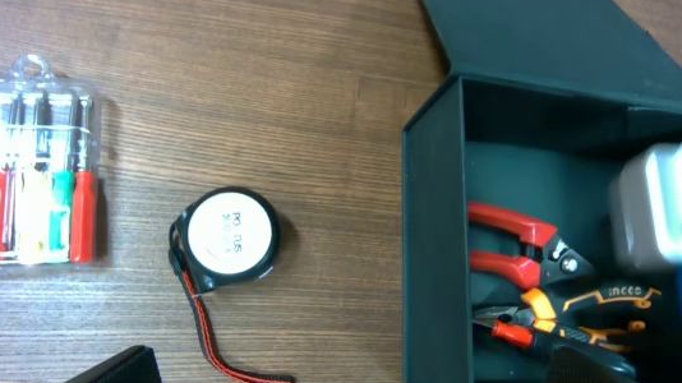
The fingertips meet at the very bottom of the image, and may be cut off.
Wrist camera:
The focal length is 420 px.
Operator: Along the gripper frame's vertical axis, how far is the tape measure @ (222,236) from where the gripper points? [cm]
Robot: 3.4 down
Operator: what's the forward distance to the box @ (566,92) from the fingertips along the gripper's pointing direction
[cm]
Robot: 18.6
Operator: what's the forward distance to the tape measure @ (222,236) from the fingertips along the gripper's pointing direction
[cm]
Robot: 12.6
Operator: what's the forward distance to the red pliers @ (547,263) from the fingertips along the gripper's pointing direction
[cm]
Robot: 18.1
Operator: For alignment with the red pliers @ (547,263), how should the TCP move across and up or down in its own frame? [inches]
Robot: 5.4 to the right, 3.4 down
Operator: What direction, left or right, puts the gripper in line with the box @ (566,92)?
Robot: right
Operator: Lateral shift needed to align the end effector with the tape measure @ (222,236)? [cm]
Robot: 7.1 to the left
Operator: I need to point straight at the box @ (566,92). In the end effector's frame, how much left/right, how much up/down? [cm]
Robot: 12.7 to the right, 3.2 up
